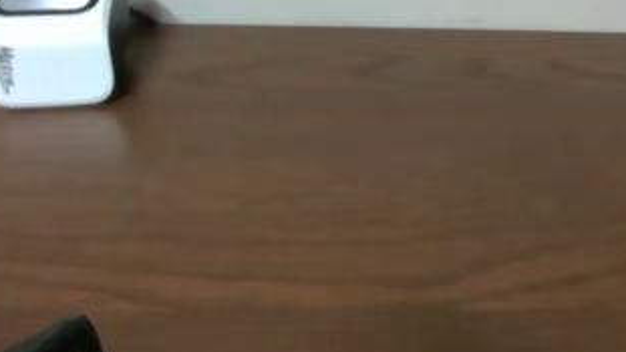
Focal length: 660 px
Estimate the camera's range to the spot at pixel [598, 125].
Looking through the camera, the spot at pixel [598, 125] is about 17.6 inches away.
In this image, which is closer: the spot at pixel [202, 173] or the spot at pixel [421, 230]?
Between the spot at pixel [202, 173] and the spot at pixel [421, 230], the lens is nearest to the spot at pixel [421, 230].
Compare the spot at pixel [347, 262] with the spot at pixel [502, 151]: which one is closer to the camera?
Between the spot at pixel [347, 262] and the spot at pixel [502, 151], the one more in the foreground is the spot at pixel [347, 262].
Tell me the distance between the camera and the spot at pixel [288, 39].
The estimated depth of the spot at pixel [288, 39] from the camera is 23.0 inches.
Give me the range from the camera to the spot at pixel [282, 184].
The spot at pixel [282, 184] appears at a camera distance of 16.1 inches.
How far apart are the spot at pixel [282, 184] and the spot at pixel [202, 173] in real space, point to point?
The straight-line distance between the spot at pixel [282, 184] and the spot at pixel [202, 173] is 2.1 inches.
